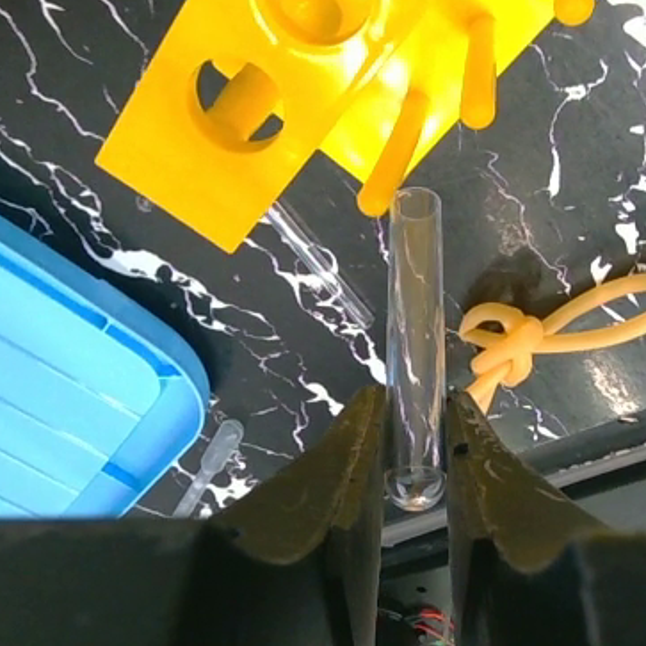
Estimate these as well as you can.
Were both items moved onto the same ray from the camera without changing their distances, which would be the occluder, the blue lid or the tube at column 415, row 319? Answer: the tube
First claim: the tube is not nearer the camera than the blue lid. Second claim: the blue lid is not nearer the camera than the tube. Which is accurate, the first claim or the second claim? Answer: the second claim
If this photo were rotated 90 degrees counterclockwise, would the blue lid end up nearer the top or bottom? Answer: bottom
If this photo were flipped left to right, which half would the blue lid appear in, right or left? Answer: right
